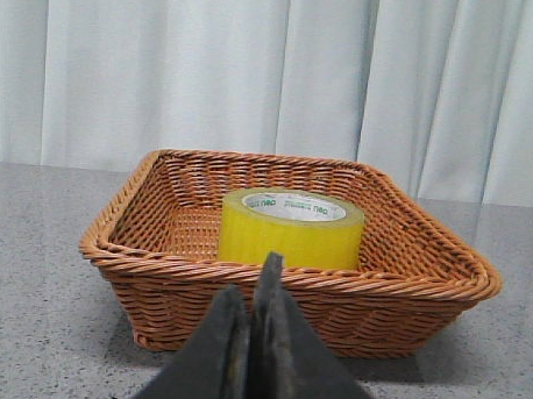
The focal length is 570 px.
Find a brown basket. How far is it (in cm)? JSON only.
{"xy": [177, 268], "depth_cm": 29.7}
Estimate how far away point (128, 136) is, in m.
0.79
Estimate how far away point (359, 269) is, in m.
0.49
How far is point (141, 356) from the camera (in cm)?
33.5
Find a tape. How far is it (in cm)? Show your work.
Pixel: (291, 228)
Endpoints: (221, 223), (361, 233)
Apparent span = √((361 - 221)² + (233 - 223)²) = 140 px
Physical span ≈ 10.5 cm
Depth = focal length × physical span / apparent span = 570 × 10.5 / 140 = 42.8 cm
